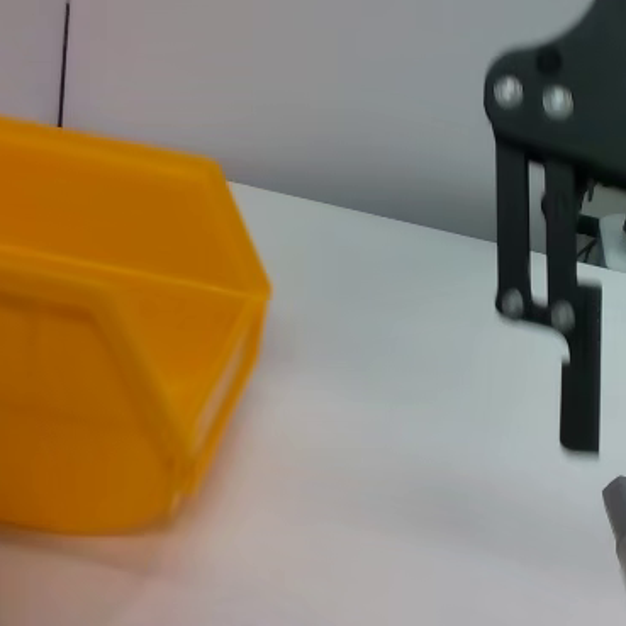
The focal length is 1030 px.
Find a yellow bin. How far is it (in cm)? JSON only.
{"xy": [82, 340], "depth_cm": 35.9}
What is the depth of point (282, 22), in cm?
77.4
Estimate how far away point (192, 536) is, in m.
0.42
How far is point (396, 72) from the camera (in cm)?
79.1
